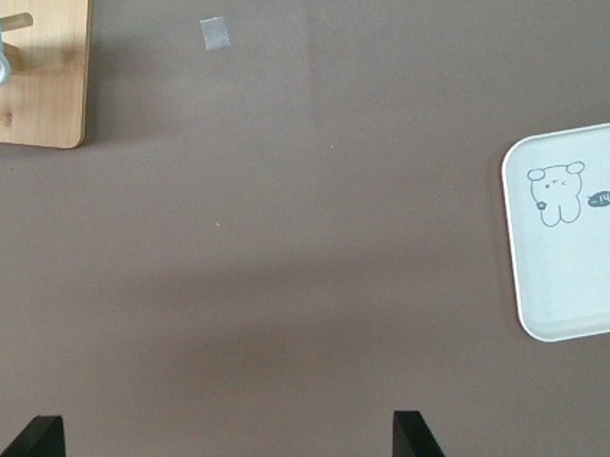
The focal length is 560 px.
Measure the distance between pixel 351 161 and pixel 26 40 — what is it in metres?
0.346

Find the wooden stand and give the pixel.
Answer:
(17, 66)

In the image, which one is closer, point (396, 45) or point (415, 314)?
point (396, 45)

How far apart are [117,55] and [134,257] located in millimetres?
207

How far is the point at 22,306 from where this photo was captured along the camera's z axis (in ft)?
1.879

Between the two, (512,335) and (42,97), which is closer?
(42,97)

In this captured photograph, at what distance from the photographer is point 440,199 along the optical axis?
58.5 centimetres

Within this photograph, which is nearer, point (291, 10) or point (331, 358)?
point (291, 10)

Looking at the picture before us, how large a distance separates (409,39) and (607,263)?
31.4cm

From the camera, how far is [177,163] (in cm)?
56.2

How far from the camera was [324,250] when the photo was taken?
1.918 feet

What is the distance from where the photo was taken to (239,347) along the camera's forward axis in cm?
59.4

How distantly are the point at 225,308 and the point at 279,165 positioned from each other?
0.160 m

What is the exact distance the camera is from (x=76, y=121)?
54.1cm

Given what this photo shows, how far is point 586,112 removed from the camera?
1.907 feet

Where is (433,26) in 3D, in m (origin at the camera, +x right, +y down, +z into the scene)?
(0.128, -0.202, 0.559)

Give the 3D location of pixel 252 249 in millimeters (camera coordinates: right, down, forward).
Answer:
(-55, 21, 579)

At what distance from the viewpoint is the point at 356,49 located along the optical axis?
55.7 cm
